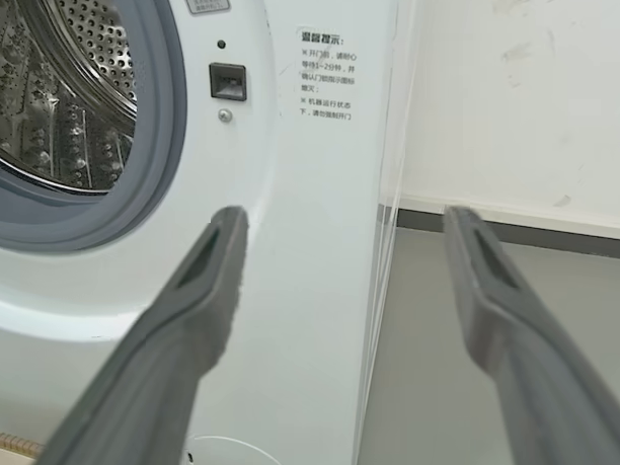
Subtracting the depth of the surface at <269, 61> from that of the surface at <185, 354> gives -0.196 m.
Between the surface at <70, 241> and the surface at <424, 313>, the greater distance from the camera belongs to the surface at <424, 313>.
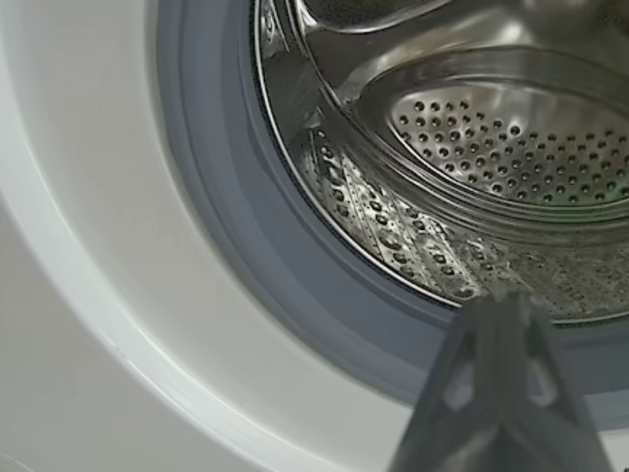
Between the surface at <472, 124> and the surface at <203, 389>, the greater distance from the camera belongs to the surface at <472, 124>.
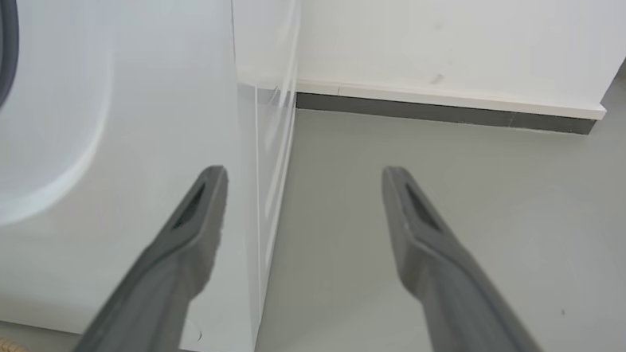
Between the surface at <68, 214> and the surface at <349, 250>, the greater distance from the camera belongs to the surface at <349, 250>.
